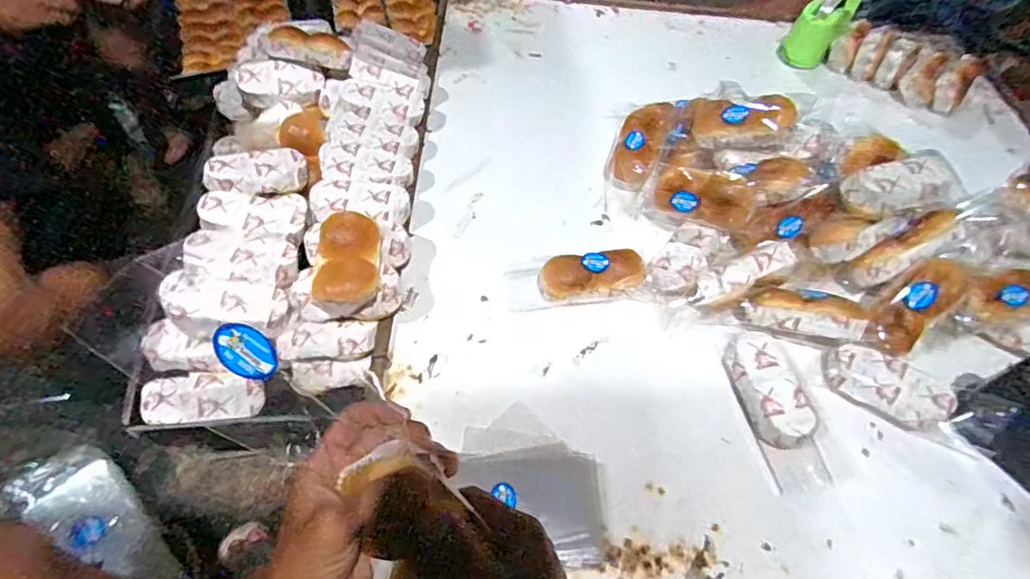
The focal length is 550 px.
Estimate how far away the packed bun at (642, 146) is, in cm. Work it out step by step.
Opposite edges: (662, 102), (624, 188)
True size ≈ 15.5 cm
Size in the image = √((662 − 624)² + (188 − 102)²) = 94 px
Depth = focal length × true size ÷ size in the image = 550 × 15.5 ÷ 94 = 90.7 cm
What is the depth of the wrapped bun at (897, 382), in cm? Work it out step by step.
Opposite edges: (823, 353), (949, 418)
True size ≈ 18.1 cm
Size in the image = √((949 − 823)² + (418 − 353)²) = 142 px
Depth = focal length × true size ÷ size in the image = 550 × 18.1 ÷ 142 = 70.1 cm
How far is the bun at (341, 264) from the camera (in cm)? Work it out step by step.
Opposite edges: (345, 210), (345, 304)
True size ≈ 11.9 cm
Size in the image = 304 − 210 = 94 px
Depth = focal length × true size ÷ size in the image = 550 × 11.9 ÷ 94 = 69.6 cm
